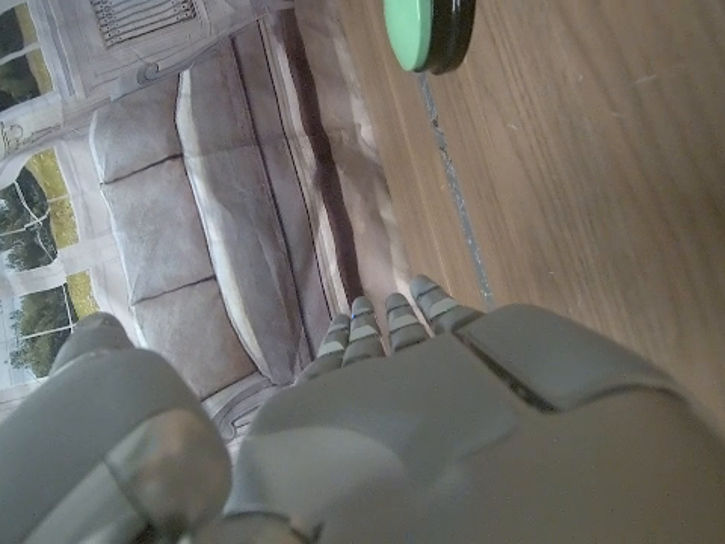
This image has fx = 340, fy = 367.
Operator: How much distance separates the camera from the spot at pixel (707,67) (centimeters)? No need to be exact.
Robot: 11 centimeters
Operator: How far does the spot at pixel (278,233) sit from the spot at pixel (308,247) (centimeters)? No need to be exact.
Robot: 5 centimeters
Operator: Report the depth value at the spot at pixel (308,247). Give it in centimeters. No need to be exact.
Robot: 56 centimeters
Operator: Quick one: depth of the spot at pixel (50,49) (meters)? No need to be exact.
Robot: 0.59 meters
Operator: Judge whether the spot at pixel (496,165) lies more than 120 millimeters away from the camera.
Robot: yes
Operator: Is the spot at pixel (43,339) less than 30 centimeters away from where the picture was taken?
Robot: no
